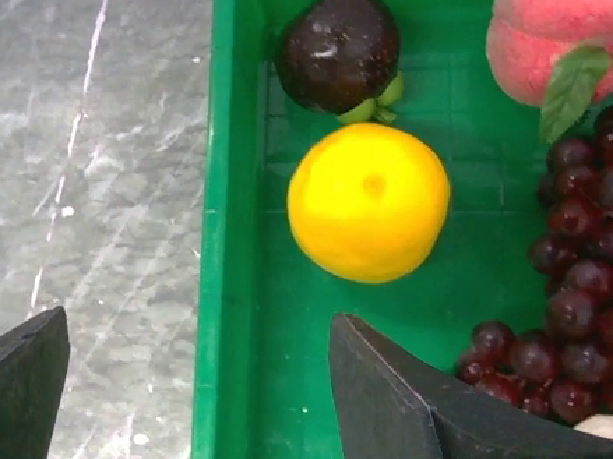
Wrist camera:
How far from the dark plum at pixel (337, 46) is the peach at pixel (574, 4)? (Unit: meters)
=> It's about 0.102 m.
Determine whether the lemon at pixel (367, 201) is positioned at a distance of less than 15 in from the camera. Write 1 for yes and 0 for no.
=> 1
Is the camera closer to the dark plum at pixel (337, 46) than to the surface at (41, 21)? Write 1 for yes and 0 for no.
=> 1
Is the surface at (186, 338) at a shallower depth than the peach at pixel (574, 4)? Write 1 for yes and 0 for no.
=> 0
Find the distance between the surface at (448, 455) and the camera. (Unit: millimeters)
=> Maybe 74 mm.
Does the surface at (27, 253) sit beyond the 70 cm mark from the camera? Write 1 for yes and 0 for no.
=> 0
